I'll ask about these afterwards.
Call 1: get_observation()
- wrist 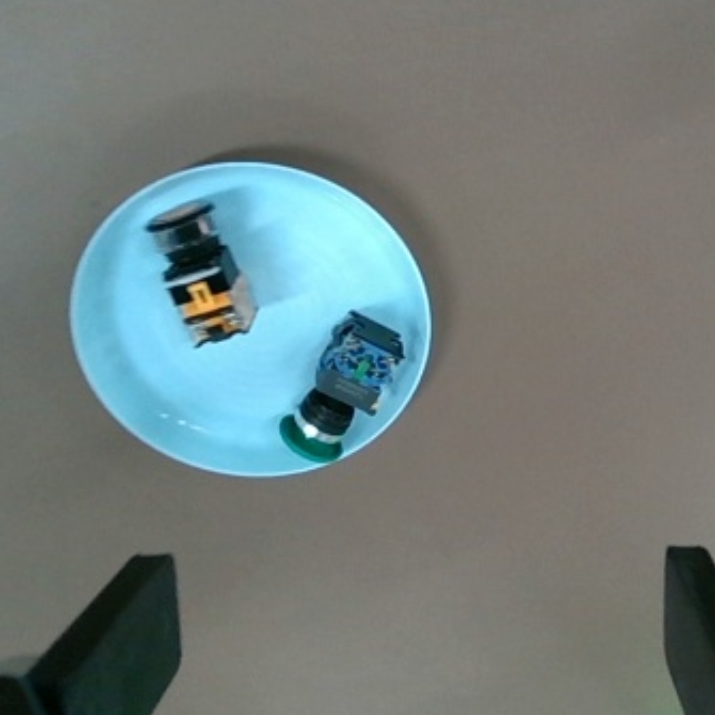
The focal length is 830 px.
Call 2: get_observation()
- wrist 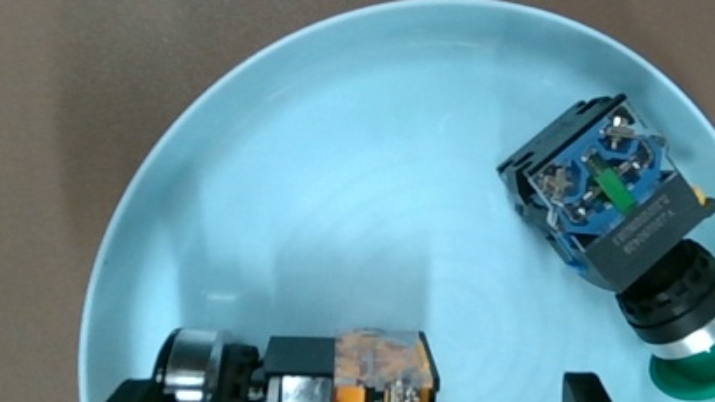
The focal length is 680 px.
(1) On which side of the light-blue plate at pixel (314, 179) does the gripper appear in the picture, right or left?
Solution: right
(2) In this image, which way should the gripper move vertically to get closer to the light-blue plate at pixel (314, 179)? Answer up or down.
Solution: up
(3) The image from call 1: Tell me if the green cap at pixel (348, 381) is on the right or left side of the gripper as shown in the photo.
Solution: left
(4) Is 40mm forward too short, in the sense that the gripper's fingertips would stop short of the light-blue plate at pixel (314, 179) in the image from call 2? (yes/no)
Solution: no
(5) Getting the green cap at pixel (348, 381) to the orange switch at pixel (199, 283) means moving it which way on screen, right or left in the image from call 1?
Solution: left
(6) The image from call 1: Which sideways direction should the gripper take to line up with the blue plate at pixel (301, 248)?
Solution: left
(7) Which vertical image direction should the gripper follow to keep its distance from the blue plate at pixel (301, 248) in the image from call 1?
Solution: down
